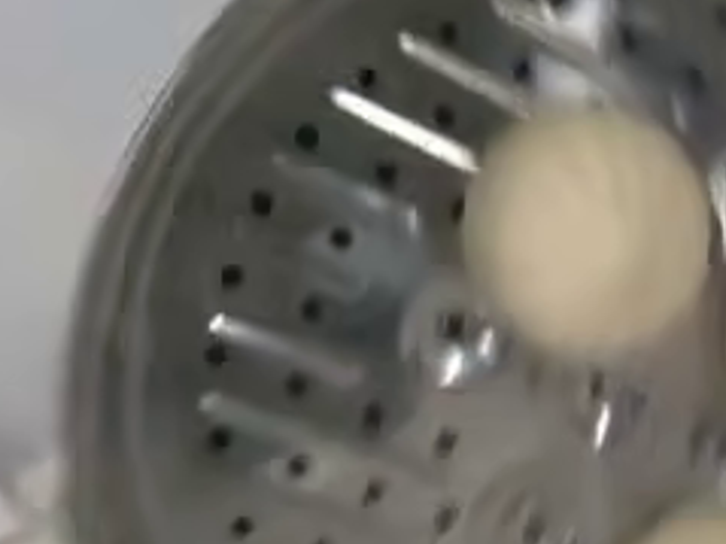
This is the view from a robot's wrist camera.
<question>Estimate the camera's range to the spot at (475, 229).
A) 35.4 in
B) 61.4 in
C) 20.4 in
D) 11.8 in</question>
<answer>D)</answer>
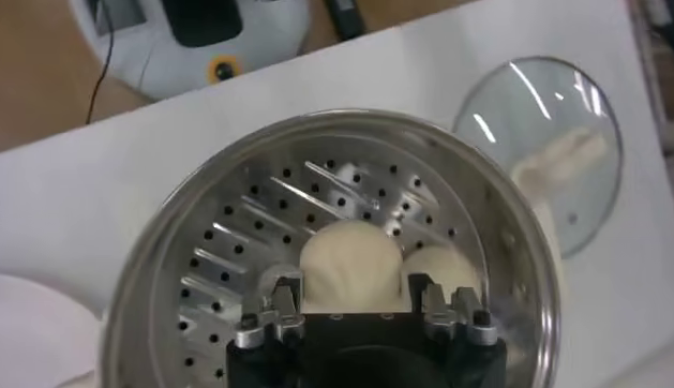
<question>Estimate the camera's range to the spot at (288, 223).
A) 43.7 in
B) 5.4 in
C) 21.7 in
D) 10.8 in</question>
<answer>D)</answer>
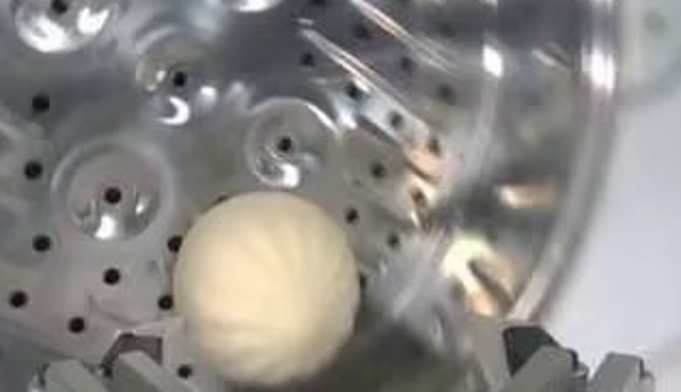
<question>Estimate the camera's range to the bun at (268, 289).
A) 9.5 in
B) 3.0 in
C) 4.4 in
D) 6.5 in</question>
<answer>A)</answer>
